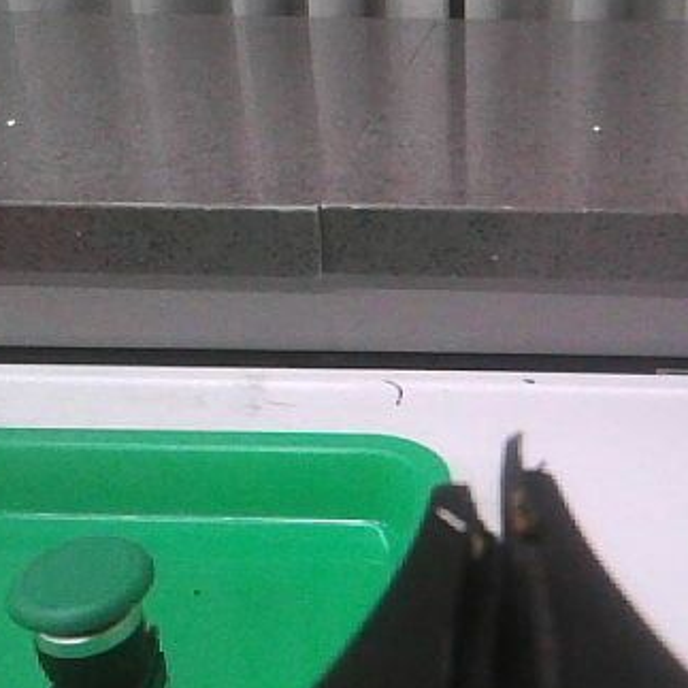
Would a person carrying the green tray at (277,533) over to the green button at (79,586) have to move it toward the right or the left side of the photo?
Left
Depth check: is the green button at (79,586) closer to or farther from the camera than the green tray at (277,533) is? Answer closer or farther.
Closer
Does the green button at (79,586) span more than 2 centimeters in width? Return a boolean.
True
